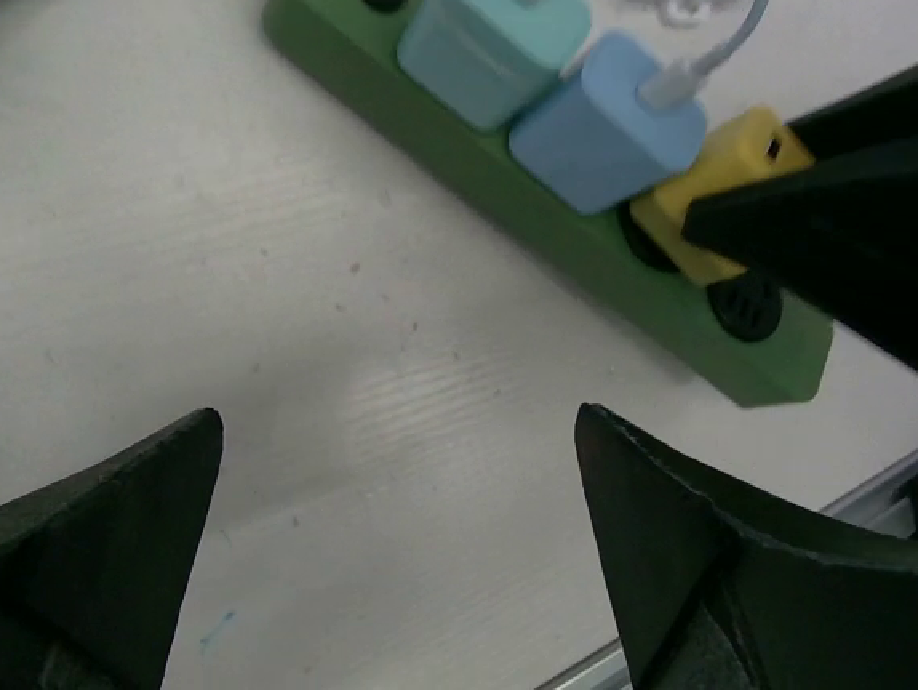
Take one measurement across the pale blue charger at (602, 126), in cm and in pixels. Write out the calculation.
Actual size ≈ 3.9 cm
Edges: (562, 87), (659, 182)
Size in the image = √((659 - 562)² + (182 - 87)²) = 136 px
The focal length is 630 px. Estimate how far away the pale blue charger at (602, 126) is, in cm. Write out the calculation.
Depth = focal length × actual size / size in the image = 630 × 3.9 / 136 = 18.1 cm
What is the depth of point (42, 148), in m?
0.186
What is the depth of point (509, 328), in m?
0.251
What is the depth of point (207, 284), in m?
0.205
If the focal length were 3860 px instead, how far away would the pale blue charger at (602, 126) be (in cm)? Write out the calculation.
Depth = focal length × actual size / size in the image = 3860 × 3.9 / 136 = 110.7 cm
